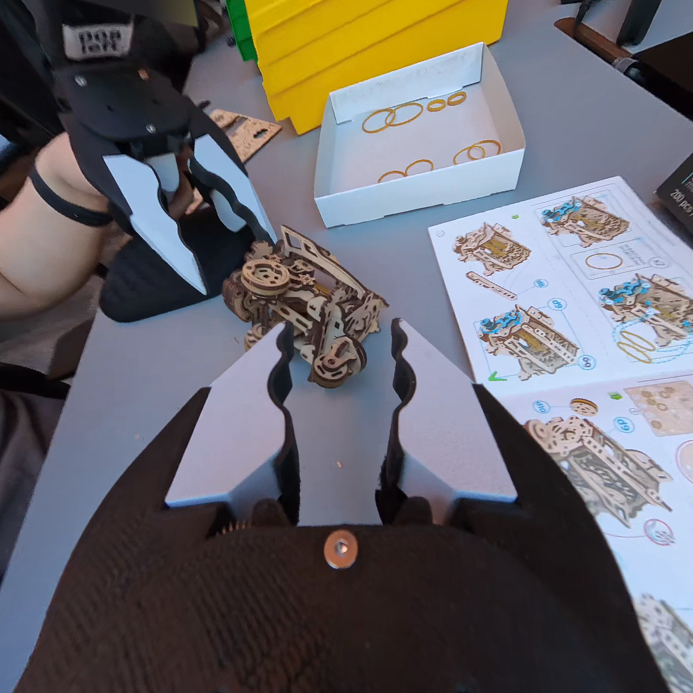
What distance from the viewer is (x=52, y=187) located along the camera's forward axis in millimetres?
253

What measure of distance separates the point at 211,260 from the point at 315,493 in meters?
0.233

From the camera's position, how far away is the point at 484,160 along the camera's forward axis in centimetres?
22.1

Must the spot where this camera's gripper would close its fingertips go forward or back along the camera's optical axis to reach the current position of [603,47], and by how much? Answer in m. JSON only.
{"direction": "forward", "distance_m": 0.135}

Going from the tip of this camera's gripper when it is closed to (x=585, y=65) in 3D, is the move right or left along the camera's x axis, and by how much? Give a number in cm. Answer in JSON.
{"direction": "right", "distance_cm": 23.7}

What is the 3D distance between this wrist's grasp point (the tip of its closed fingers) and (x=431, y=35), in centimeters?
38.9

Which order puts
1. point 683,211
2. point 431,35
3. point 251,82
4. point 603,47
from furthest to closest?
point 251,82
point 431,35
point 603,47
point 683,211

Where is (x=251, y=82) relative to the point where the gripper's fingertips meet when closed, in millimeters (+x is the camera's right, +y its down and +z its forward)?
(-171, -463, 372)

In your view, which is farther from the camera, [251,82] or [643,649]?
[251,82]

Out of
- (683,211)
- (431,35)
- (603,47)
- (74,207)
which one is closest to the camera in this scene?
(683,211)

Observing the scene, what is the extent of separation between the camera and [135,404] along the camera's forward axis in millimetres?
256

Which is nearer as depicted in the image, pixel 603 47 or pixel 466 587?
pixel 466 587

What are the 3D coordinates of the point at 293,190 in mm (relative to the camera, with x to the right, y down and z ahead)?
(-60, -177, 331)

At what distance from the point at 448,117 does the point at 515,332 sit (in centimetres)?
26.4

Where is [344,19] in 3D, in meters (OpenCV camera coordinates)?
(-0.002, -0.332, 0.295)

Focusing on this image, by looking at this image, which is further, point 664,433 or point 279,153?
point 279,153

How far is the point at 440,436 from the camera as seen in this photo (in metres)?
0.075

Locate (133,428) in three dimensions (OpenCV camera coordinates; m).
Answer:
(-0.180, 0.069, 0.245)

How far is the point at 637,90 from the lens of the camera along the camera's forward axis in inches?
9.92

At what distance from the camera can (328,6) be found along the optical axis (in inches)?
11.21

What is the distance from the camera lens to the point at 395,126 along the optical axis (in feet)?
1.078

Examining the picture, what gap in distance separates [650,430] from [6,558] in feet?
1.596

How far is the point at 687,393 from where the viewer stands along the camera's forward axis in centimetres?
14.6

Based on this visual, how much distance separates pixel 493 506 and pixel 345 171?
344 mm

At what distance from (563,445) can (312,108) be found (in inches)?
16.83

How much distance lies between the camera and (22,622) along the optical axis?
0.197m

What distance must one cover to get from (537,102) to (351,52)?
0.666ft
